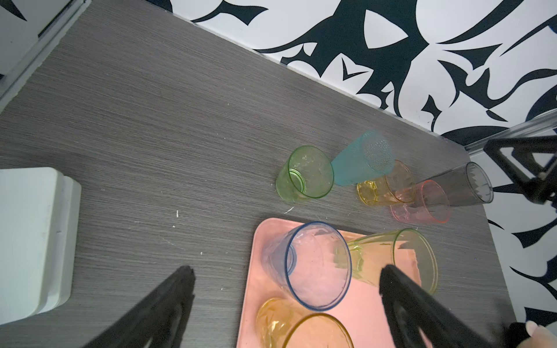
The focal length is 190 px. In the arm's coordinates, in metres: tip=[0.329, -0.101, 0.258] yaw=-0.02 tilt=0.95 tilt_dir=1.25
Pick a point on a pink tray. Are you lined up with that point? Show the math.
Pink tray: at (360, 313)
Where the gripper would land if lowered straight down: (224, 266)
Gap right in the picture ≈ 0.250 m
Gap up in the picture ≈ -0.078 m
Picture right, in the arm's axes = (cos(yaw), sin(yaw)) = (cos(-0.02), sin(-0.02)) = (1.000, -0.020)
Picture up, in the arm's axes = (-sin(yaw), cos(yaw)) = (0.020, 1.000)
Move = gap right * picture right + gap up * picture up = 0.250 * (1.000, -0.020) + (-0.078) * (0.020, 1.000) = (0.248, -0.083) m
New position = tip + move = (0.329, -0.101) + (0.248, -0.083) = (0.577, -0.184) m
Distance to move = sqrt(0.248^2 + (-0.083)^2) = 0.262 m
Lined up (within 0.02 m)? 0.262 >= 0.02, so no
